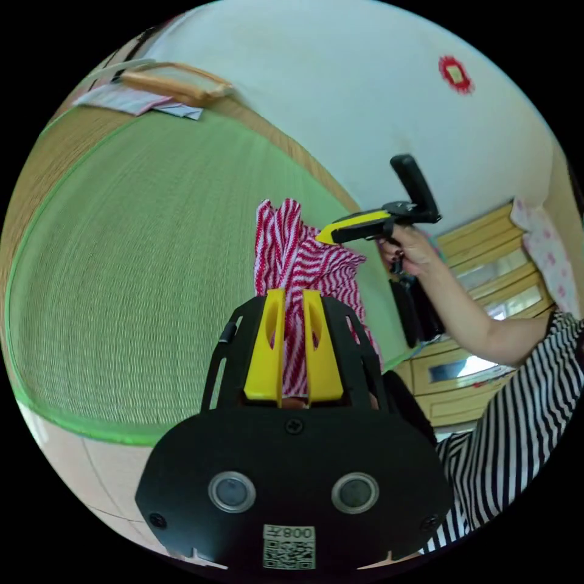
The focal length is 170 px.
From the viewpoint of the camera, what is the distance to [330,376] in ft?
0.227

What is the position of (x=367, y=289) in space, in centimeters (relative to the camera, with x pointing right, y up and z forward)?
(22.4, 2.5, 50.2)

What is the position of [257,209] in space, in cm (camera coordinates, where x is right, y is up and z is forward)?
(-6.2, 14.5, 25.6)

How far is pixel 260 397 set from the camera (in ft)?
0.203

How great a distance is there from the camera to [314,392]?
64 mm

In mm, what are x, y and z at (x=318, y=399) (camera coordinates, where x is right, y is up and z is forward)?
(9, -41, 62)

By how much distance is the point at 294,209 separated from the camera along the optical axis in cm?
28.1

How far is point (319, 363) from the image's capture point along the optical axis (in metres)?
0.075

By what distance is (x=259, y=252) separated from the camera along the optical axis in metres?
0.228

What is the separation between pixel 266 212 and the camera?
0.258 metres

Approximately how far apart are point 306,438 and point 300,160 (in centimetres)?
69.0

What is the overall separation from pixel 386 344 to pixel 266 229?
1.545 ft

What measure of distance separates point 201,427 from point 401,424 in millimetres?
70

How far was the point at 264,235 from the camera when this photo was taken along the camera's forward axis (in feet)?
0.790

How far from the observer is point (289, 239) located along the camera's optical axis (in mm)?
262

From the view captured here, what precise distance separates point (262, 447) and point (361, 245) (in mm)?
686
